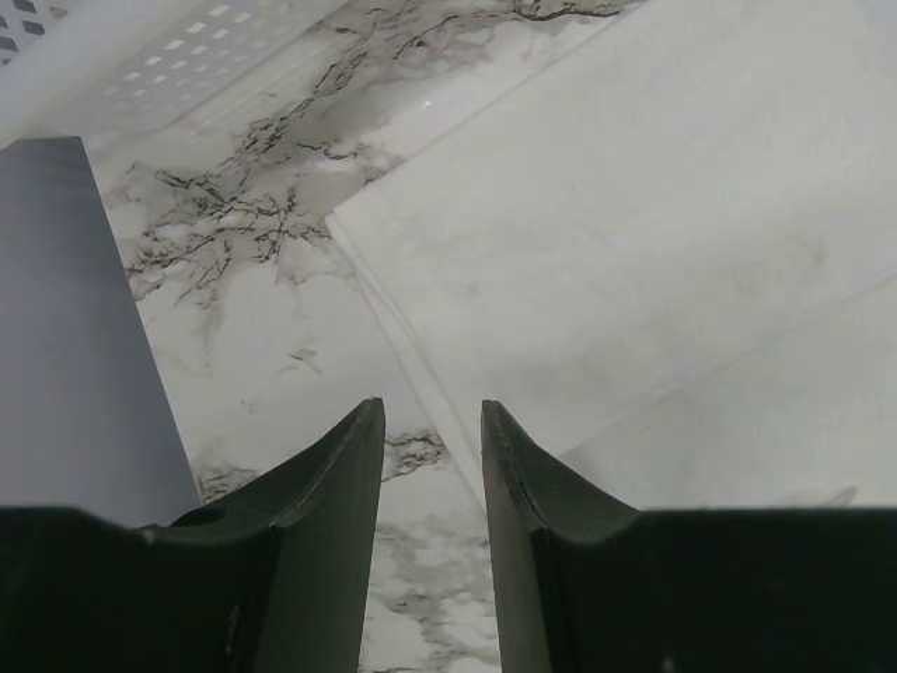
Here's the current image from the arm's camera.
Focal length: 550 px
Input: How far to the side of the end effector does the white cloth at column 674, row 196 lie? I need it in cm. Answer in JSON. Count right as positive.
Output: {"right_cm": 8.7}
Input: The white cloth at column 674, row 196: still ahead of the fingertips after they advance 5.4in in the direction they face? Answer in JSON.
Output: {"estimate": false}
